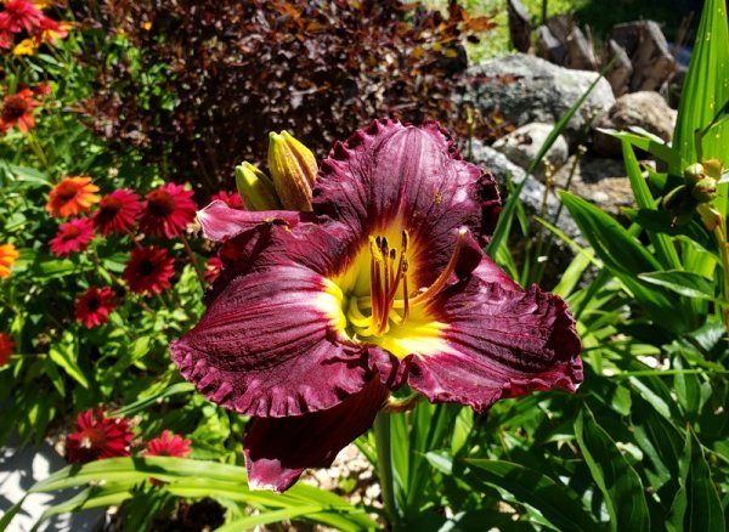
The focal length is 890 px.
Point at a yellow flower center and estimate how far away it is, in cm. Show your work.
Position in the image: (388, 298)
Opposite edges: (343, 272), (445, 329)
Apparent span = √((445 − 343)² + (329 − 272)²) = 117 px
Physical span ≈ 3.8 cm
Distance from the camera = focal length × physical span ÷ apparent span = 890 × 3.8 ÷ 117 = 28.9 cm
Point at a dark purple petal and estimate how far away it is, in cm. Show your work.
Position in the image: (276, 333)
Opposite edges: (244, 413), (320, 228)
Apparent span = √((320 − 244)² + (413 − 228)²) = 200 px
Physical span ≈ 6.0 cm
Distance from the camera = focal length × physical span ÷ apparent span = 890 × 6.0 ÷ 200 = 26.7 cm
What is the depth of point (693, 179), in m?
0.304
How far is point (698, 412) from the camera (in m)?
0.374
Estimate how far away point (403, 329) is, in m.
0.295
